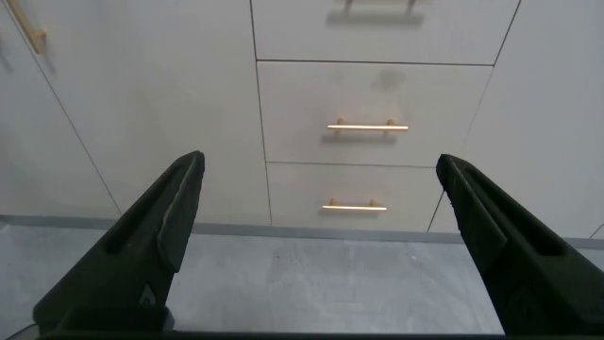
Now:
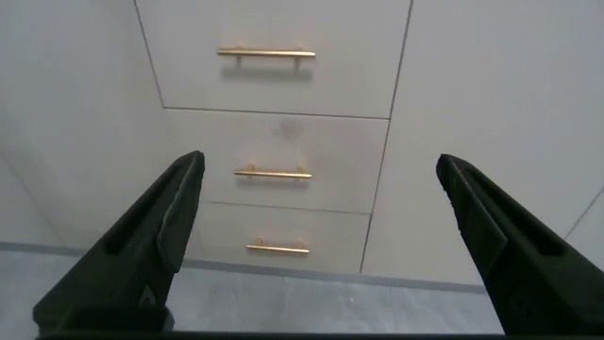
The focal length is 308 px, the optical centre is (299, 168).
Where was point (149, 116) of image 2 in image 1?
[243, 72]
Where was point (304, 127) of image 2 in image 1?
[404, 77]
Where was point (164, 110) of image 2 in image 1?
[261, 64]
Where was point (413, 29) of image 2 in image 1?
out of view
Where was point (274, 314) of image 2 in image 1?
[354, 272]
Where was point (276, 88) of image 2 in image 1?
[385, 34]
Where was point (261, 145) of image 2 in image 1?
[356, 99]
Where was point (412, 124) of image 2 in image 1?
[515, 67]
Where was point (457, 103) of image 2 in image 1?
[566, 42]
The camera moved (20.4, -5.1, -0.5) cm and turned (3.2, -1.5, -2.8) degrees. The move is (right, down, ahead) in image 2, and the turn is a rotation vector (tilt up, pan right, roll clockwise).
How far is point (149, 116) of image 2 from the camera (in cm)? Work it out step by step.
In image 1: (243, 72)
Lens distortion: small
With the camera's turn undone = (243, 72) rotated by (-3.2, 1.5, 2.8) degrees = (256, 89)
Parallax in x = 256 - 149 = 107 px
Pixels from centre = 256 - 299 = -43 px
Depth = (focal length * move right - pixels from centre * move ahead) / parallax = (308 * 20.4 - (-43) * (-0.5)) / 107 = (6283.2 - 21.5) / 107 = 6261.7 / 107 = 58.5 cm
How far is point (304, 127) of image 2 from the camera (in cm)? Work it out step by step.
In image 1: (404, 77)
Lens distortion: small
With the camera's turn undone = (404, 77) rotated by (-3.2, 1.5, 2.8) degrees = (415, 100)
Parallax in x = 415 - 304 = 111 px
Pixels from centre = 415 - 299 = 116 px
Depth = (focal length * move right - pixels from centre * move ahead) / parallax = (308 * 20.4 - 116 * (-0.5)) / 111 = (6283.2 - (-58)) / 111 = 6341.2 / 111 = 57.1 cm
